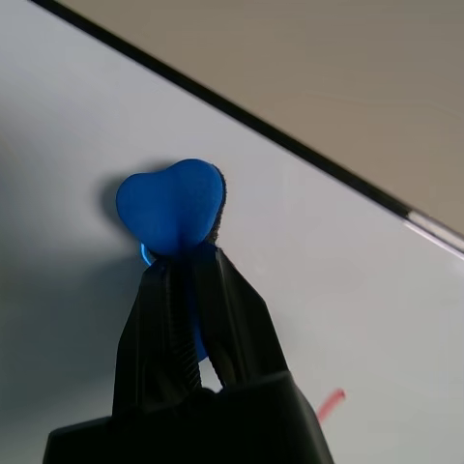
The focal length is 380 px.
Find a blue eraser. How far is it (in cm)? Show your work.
Location: (167, 203)
Edge pixels: (125, 226), (225, 191)
Size in pixels = √((225 − 125)² + (226 − 191)²) = 106 px
Real size ≈ 3.8 cm
Depth = focal length × real size / size in pixels = 380 × 3.8 / 106 = 13.6 cm
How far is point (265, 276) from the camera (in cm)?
17.7
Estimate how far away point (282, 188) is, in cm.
17.4
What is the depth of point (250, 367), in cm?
7.7
